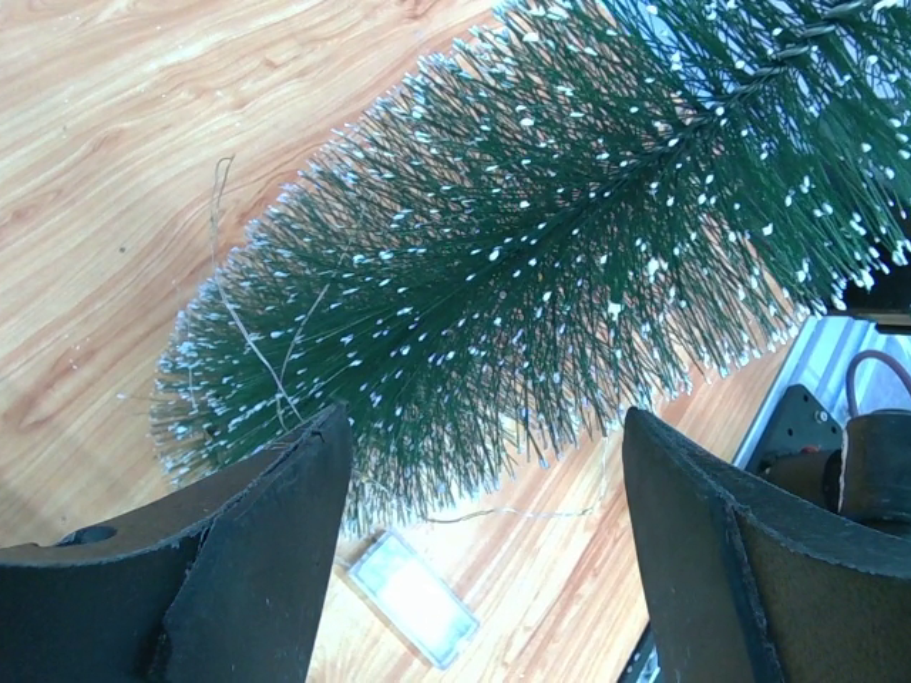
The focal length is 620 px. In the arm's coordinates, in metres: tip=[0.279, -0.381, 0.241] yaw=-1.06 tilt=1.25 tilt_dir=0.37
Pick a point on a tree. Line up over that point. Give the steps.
Tree: pixel (632, 178)
Spot straight below the gripper: (320, 497)
Error right in the picture ≈ 0.026 m
Error up in the picture ≈ 0.057 m
Picture right, in the arm's axes = (cos(yaw), sin(yaw)) = (cos(-1.06), sin(-1.06)) = (0.489, -0.872)
Picture up, in the arm's axes = (-sin(yaw), cos(yaw)) = (0.872, 0.489)
Move = error right × picture right + error up × picture up = 0.026 × (0.489, -0.872) + 0.057 × (0.872, 0.489) = (0.062, 0.005) m
New position = tip + move = (0.279, -0.381) + (0.062, 0.005) = (0.341, -0.376) m
Distance to move = √(0.062² + 0.005²) = 0.062 m
Lined up before moving (within 0.02 m)? 0.062 ≥ 0.02, so no
